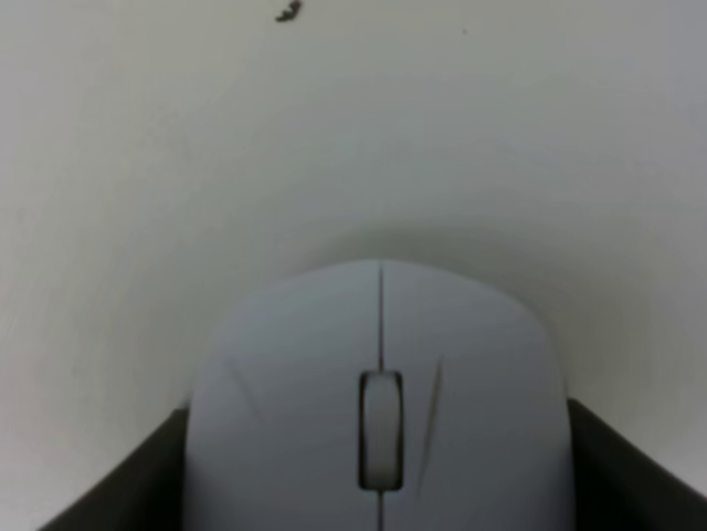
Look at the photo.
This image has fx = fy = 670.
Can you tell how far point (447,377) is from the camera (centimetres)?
10.1 centimetres
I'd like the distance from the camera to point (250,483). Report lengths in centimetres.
9.7 centimetres
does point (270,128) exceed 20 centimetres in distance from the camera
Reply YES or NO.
NO
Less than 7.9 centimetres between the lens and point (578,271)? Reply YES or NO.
NO
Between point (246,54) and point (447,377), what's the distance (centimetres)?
5.8 centimetres
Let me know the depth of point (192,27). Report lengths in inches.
4.1 inches
